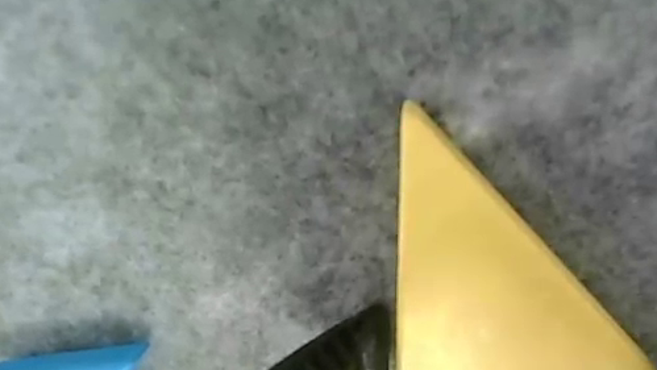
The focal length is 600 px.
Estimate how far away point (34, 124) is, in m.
0.105
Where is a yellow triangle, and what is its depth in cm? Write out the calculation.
Pixel: (514, 362)
Opposite edges: (397, 325), (620, 330)
Size in pixels = sqrt((620 - 397)^2 + (330 - 325)^2) = 223 px
True size: about 3.9 cm
Distance = focal length * true size / size in pixels = 600 * 3.9 / 223 = 10.5 cm
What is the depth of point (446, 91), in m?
0.098
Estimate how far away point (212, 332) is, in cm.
12.1
